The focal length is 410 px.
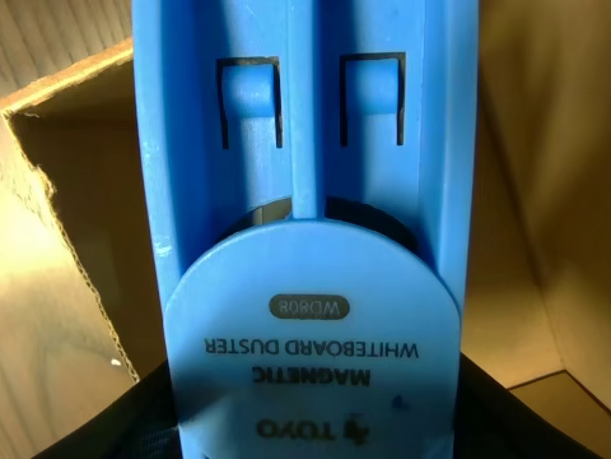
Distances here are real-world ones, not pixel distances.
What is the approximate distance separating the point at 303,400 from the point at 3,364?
21.4 cm

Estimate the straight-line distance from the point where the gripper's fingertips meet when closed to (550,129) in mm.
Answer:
119

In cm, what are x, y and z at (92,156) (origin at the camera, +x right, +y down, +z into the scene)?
(-6.0, -2.1, 11.7)

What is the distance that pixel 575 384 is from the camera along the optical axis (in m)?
0.195

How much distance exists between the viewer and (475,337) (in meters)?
0.206

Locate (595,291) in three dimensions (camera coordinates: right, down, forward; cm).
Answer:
(11.2, 2.4, 15.4)

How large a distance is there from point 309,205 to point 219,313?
0.080ft

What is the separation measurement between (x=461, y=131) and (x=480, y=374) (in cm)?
4.7

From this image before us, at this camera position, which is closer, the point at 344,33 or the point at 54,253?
the point at 344,33

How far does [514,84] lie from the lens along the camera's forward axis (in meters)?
0.153

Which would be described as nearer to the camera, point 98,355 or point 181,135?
point 181,135

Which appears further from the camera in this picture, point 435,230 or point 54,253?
point 54,253

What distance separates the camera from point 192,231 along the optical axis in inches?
2.98

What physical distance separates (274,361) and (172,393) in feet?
0.069

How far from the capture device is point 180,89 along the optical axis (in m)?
0.072

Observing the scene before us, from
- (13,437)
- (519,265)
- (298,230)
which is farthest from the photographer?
(13,437)

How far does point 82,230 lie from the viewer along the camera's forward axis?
0.104 metres

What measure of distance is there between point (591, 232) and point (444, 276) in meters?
0.107

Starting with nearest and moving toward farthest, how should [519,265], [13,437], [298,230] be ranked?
[298,230]
[519,265]
[13,437]

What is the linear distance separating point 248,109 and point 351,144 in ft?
0.065

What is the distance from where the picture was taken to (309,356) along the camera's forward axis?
7.3 centimetres

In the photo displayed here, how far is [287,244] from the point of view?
0.069m

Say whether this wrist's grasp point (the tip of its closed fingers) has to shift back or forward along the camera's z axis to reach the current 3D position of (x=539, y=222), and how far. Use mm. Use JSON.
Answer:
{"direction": "forward", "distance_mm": 80}

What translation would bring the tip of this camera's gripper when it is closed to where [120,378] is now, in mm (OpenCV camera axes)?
(-99, 43, 122)

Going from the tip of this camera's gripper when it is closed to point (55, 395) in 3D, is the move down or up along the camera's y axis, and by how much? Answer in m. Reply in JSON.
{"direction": "down", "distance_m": 0.053}

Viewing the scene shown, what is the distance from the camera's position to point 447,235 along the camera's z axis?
0.069m

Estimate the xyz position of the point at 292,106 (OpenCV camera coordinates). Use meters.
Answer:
(-0.002, -0.020, 0.068)
